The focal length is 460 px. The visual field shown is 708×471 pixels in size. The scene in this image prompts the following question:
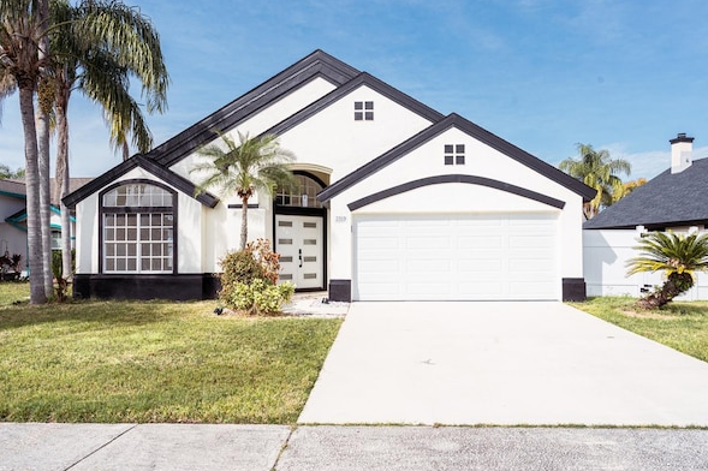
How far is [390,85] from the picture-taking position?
1421 cm

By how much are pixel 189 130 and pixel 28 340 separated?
8.47m

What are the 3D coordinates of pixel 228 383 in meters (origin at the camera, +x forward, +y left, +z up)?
(5.40, 1.49, -1.77)

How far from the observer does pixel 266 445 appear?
379 cm

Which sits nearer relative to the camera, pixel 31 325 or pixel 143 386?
pixel 143 386

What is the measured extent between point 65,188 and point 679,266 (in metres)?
21.1

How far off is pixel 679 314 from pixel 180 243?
13.0 meters

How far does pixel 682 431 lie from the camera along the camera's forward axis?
409 cm

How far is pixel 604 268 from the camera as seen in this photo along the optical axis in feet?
44.4

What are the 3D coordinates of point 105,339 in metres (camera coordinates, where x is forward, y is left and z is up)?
(7.95, 4.35, -1.82)

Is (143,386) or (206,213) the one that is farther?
(206,213)

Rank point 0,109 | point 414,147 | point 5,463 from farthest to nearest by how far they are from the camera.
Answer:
point 0,109 > point 414,147 > point 5,463

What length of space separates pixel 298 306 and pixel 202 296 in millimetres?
3387

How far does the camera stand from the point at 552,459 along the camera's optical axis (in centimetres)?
354

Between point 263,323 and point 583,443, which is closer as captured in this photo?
point 583,443

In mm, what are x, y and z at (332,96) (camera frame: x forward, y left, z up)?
(14262, 676, 4322)

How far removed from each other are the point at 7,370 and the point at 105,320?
13.2 ft

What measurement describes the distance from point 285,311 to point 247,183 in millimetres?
3748

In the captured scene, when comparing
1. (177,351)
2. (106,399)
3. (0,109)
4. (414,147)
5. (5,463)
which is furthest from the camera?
(0,109)

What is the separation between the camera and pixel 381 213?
1292cm

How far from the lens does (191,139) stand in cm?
1437

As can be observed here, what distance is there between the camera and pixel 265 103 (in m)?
15.0

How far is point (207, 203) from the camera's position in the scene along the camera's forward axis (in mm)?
13542
